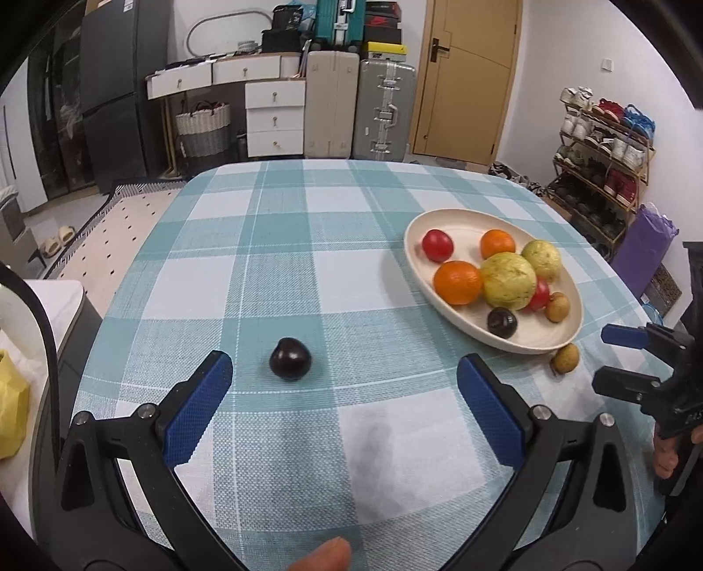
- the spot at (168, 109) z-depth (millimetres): 1329
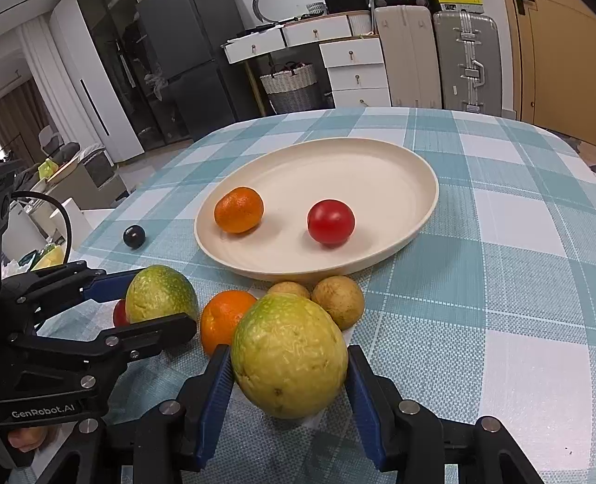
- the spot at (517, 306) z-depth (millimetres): 135
